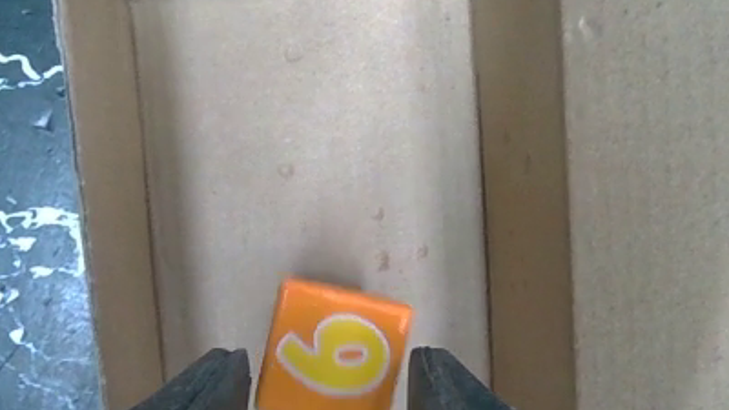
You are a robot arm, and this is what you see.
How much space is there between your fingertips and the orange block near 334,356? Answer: The gap between the jaw tips and the orange block near 334,356 is about 4 mm.
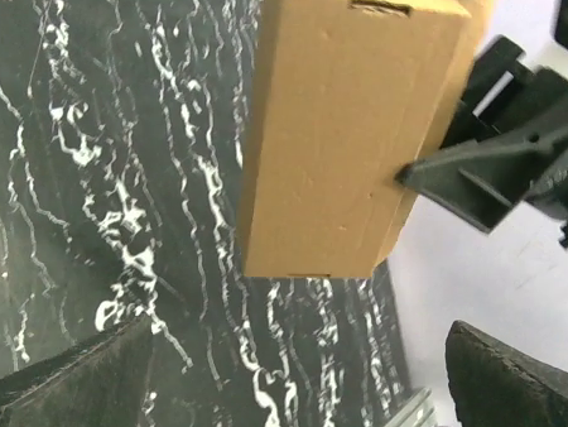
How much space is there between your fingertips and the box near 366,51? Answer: The gap between the jaw tips and the box near 366,51 is about 152 mm.
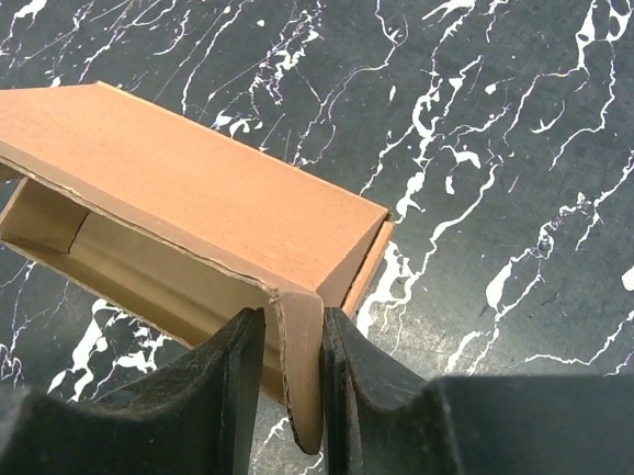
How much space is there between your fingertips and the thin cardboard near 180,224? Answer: The gap between the jaw tips and the thin cardboard near 180,224 is about 47 mm.
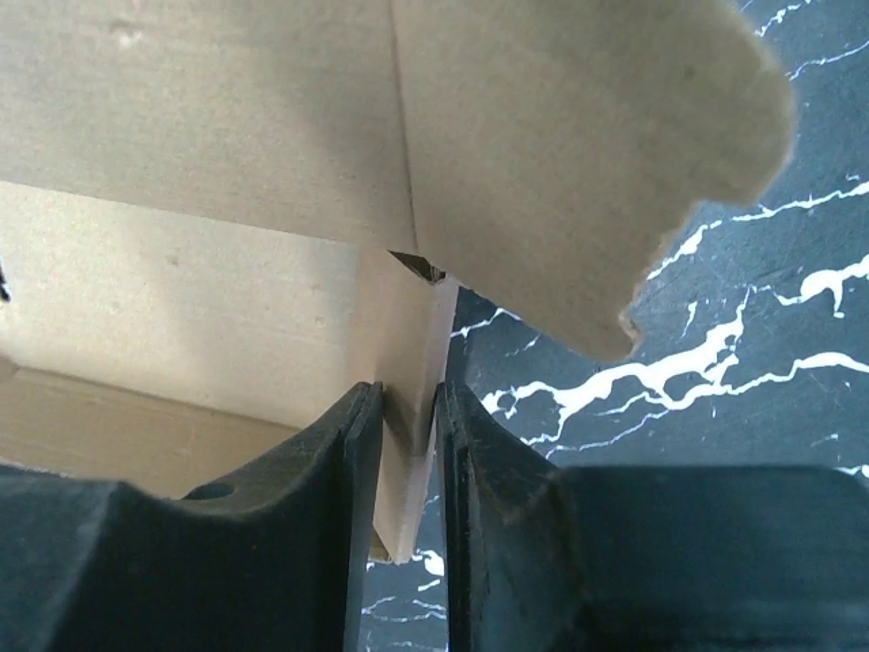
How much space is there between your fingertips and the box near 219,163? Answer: The gap between the jaw tips and the box near 219,163 is about 75 mm.
